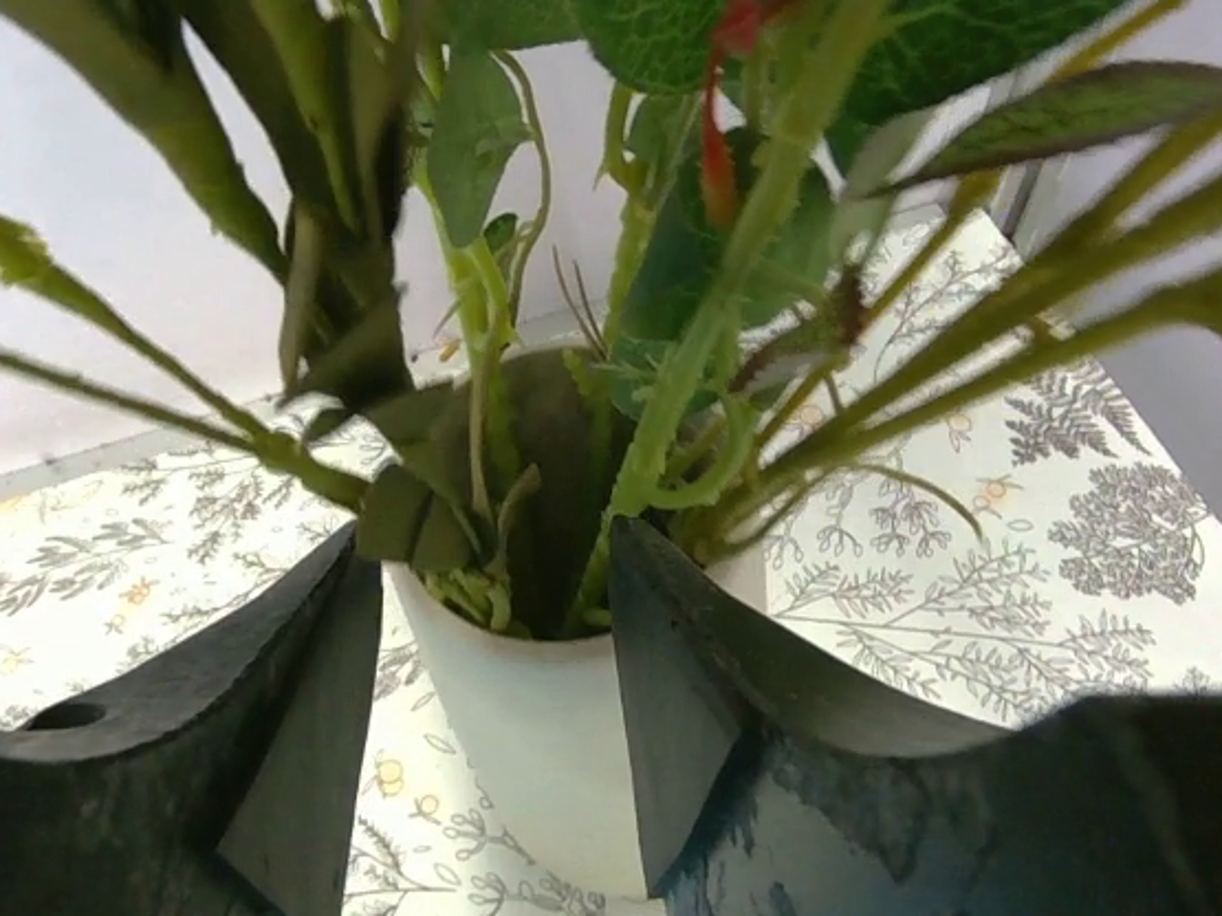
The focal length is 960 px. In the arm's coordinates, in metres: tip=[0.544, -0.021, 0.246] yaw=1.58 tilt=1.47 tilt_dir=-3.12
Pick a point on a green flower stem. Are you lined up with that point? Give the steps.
Green flower stem: pixel (635, 489)
Where the gripper would land if it went straight down: (492, 541)
Gap right in the image ≈ 0.022 m
Gap up in the image ≈ 0.005 m
Image right, in the arm's axes = (cos(yaw), sin(yaw)) = (cos(1.58), sin(1.58)) = (-0.009, 1.000)
Image up, in the arm's axes = (-sin(yaw), cos(yaw)) = (-1.000, -0.009)
Move = gap right × image right + gap up × image up = 0.022 × (-0.009, 1.000) + 0.005 × (-1.000, -0.009) = (-0.005, 0.022) m
Target = tip + move = (0.544, -0.021) + (-0.005, 0.022) = (0.539, 0.001) m
Distance to move = √((-0.005)² + 0.022²) = 0.023 m
Lined up (within 0.02 m)? 0.023 ≥ 0.02, so no
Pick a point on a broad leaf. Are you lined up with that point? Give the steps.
Broad leaf: pixel (478, 133)
Where the gripper would land if it went straight down: (492, 541)
Gap right in the image ≈ 0.003 m
Gap up in the image ≈ 0.055 m
Image right, in the arm's axes = (cos(yaw), sin(yaw)) = (cos(1.58), sin(1.58)) = (-0.009, 1.000)
Image up, in the arm's axes = (-sin(yaw), cos(yaw)) = (-1.000, -0.009)
Move = gap right × image right + gap up × image up = 0.003 × (-0.009, 1.000) + 0.055 × (-1.000, -0.009) = (-0.055, 0.003) m
Target = tip + move = (0.544, -0.021) + (-0.055, 0.003) = (0.489, -0.018) m
Distance to move = √((-0.055)² + 0.003²) = 0.055 m
Lined up (within 0.02 m)? 0.055 ≥ 0.02, so no
